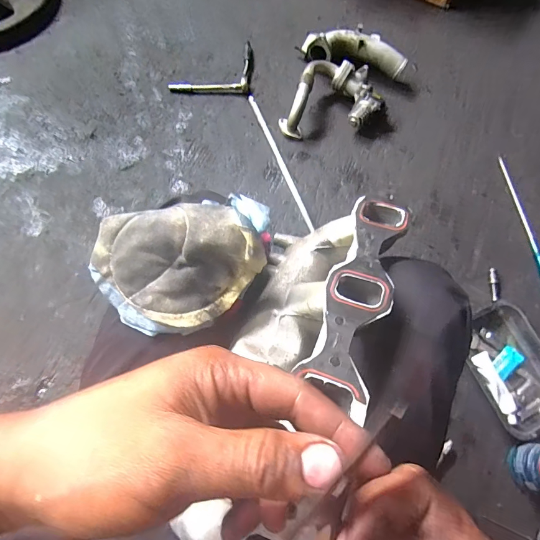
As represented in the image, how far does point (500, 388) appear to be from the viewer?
2.446 ft

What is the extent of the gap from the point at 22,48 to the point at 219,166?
2.409ft

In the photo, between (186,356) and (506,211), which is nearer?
(186,356)

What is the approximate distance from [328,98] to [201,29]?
18.30 inches

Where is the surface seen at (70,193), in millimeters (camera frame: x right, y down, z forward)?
(-491, -189, 899)

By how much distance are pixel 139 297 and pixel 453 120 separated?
1.04 m

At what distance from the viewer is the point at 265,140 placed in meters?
0.98

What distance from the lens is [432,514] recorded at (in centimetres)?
15.3

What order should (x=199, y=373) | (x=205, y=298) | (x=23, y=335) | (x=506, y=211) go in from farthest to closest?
1. (x=506, y=211)
2. (x=23, y=335)
3. (x=205, y=298)
4. (x=199, y=373)

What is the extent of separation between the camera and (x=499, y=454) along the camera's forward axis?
72.7 centimetres

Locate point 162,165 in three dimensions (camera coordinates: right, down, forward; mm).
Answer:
(-278, -272, 945)

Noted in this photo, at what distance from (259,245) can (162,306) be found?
0.361ft

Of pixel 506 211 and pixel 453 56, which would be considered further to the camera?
pixel 453 56

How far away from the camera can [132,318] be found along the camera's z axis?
341mm

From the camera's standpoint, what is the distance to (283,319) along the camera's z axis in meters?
0.37

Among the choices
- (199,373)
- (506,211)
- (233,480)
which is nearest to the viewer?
(233,480)

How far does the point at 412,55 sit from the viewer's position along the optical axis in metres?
1.15

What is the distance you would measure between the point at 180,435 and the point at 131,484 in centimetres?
2.3

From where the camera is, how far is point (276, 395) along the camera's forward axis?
176mm

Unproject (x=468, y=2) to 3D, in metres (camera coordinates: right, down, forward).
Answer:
(0.664, -0.895, 1.220)

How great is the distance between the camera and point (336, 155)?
98.5 centimetres

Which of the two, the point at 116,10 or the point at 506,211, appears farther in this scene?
the point at 116,10

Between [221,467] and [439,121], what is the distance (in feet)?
3.70
